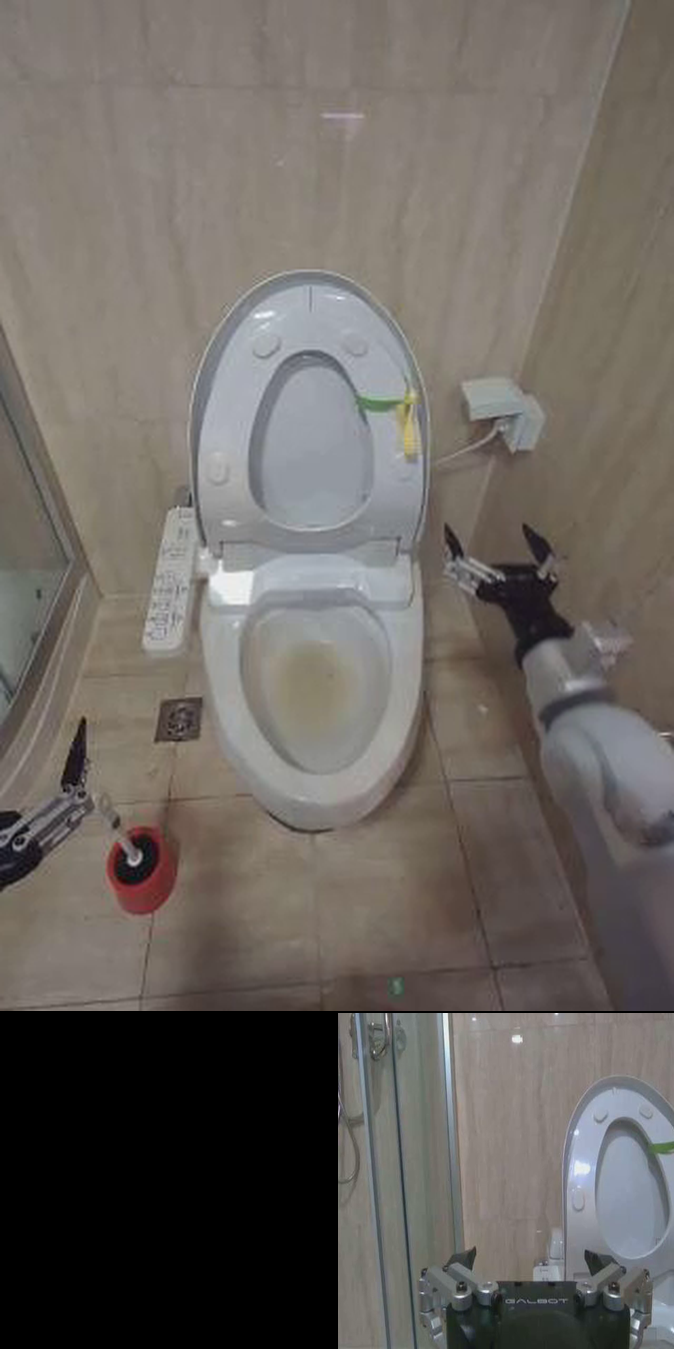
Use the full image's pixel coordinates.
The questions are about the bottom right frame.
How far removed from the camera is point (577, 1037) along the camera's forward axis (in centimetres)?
84.5

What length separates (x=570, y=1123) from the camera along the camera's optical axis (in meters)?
0.624

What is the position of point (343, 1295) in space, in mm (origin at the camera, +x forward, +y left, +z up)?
(1002, 684, -362)

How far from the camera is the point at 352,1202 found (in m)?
0.977

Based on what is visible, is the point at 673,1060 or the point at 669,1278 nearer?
the point at 669,1278

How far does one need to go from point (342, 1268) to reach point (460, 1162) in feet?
1.980

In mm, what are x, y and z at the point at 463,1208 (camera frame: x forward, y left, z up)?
(947, 171, -84)

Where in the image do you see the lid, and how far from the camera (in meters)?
(632, 1188), 0.613 meters

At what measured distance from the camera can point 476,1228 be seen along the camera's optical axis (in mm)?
943

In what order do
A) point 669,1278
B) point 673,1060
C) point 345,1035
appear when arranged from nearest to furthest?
point 669,1278 < point 673,1060 < point 345,1035

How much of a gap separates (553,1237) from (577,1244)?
20.0 cm

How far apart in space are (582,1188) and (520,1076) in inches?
18.14

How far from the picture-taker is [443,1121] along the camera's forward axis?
893mm

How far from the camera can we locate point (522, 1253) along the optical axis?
0.926m

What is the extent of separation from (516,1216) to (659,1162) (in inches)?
20.75

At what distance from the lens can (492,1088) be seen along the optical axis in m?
0.900

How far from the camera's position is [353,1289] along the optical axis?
99.6cm

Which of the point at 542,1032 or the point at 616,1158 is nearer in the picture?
the point at 616,1158
